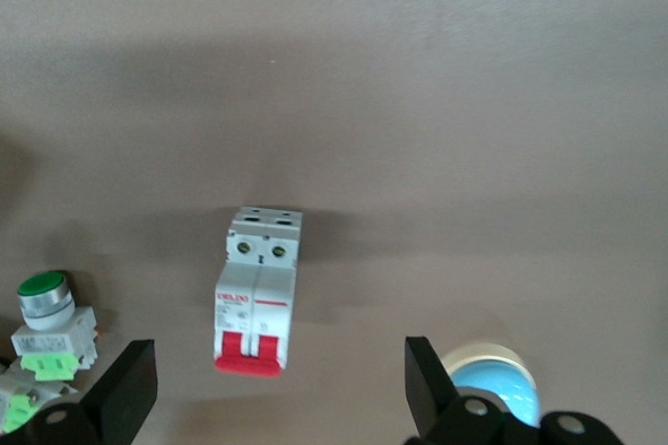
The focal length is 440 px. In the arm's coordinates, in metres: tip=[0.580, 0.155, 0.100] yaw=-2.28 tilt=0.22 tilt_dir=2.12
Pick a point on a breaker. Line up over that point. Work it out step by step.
Breaker: at (257, 282)
Where the gripper would land: (294, 265)
Error right in the image ~ -0.017 m
Error up in the image ~ -0.003 m
Image right, in the arm's axes = (cos(yaw), sin(yaw)) = (cos(-2.28), sin(-2.28)) = (-0.651, -0.759)
Image up, in the arm's axes = (-sin(yaw), cos(yaw)) = (0.759, -0.651)
Move = error right * image right + error up * image up = -0.017 * (-0.651, -0.759) + (-0.003) * (0.759, -0.651) = (0.009, 0.015) m
Goal = tip + move = (0.580, 0.155) + (0.009, 0.015) = (0.589, 0.170) m
Distance to move = sqrt(0.009**2 + 0.015**2) = 0.017 m
Lined up before the move (within 0.02 m)? 0.017 < 0.02, so yes
